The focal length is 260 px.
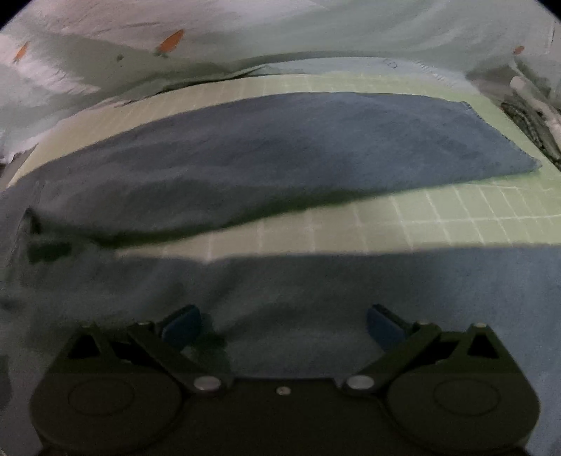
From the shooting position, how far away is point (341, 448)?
36mm

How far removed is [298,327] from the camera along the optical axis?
0.460 feet

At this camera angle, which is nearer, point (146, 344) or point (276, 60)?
point (146, 344)

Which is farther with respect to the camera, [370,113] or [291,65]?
[291,65]

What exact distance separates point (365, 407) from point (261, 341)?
0.097 m

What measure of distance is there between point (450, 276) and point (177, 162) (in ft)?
0.846

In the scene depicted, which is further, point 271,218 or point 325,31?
point 325,31

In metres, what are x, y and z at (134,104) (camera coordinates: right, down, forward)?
(-0.310, -0.280, 0.409)

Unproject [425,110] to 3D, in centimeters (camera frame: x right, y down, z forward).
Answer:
(20.1, -19.3, 30.9)

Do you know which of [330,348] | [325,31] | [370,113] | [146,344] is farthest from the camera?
[325,31]

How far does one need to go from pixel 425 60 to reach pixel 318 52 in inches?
9.88

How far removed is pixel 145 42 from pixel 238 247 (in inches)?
18.00

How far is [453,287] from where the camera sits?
0.485 ft

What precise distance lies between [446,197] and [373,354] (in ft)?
0.534

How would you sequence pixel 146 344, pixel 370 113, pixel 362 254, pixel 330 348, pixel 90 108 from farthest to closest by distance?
pixel 90 108 > pixel 370 113 > pixel 362 254 > pixel 330 348 > pixel 146 344

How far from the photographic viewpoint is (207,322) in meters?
0.144

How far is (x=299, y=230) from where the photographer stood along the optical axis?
187mm

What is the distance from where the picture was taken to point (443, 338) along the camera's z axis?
7.5 centimetres

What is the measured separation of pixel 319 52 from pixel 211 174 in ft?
1.217

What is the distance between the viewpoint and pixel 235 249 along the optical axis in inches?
7.03

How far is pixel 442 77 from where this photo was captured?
430 mm

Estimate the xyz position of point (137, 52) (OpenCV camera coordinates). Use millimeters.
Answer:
(-285, -360, 334)

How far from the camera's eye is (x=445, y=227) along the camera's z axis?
184 millimetres
